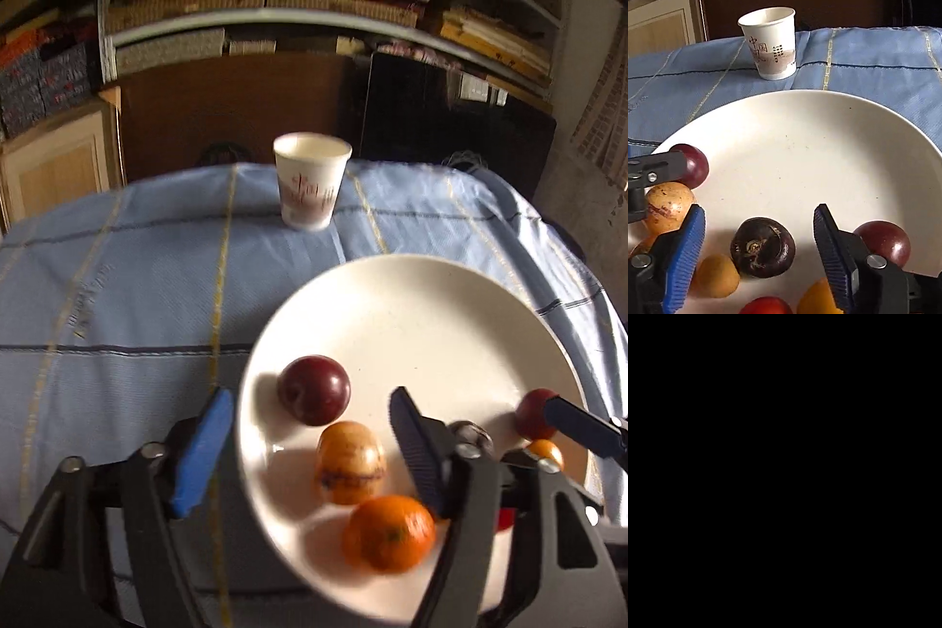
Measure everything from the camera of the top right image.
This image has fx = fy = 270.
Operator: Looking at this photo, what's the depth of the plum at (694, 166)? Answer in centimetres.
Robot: Its depth is about 20.1 centimetres.
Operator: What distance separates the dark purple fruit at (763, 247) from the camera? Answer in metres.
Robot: Roughly 0.155 metres.
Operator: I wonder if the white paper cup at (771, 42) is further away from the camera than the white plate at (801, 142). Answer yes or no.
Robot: yes
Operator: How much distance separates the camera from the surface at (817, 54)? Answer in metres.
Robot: Maybe 0.359 metres.
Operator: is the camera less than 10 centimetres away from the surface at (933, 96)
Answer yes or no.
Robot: no
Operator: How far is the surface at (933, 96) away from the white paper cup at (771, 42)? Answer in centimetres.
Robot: About 20.6 centimetres.
